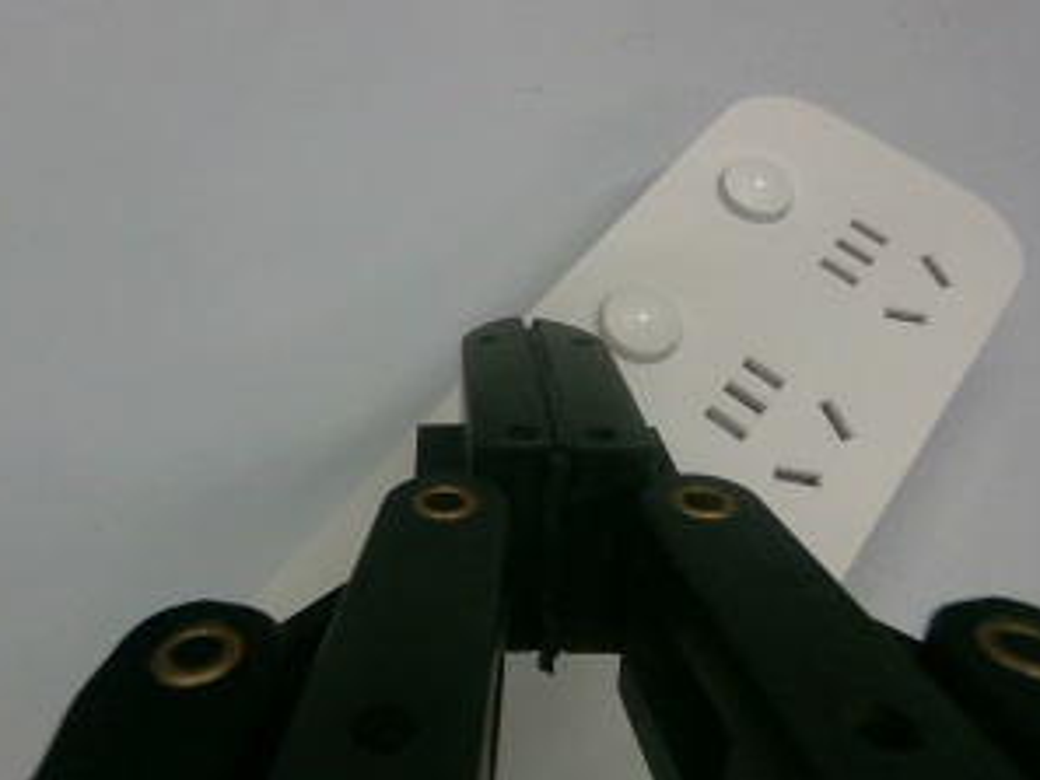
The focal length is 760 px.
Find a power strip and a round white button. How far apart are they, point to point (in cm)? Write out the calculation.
Power strip: pixel (796, 285), depth: about 14.3 cm
Round white button: pixel (754, 180), depth: about 15.1 cm
Offset across the image: about 2.3 cm
Depth offset = 15.1 - 14.3 = 0.8 cm
Distance = sqrt(offset across the image^2 + depth offset^2) = sqrt(2.3^2 + 0.8^2) = 2.4 cm
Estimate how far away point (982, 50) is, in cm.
22.5
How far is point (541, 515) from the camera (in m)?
0.085
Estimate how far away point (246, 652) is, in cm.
6.1
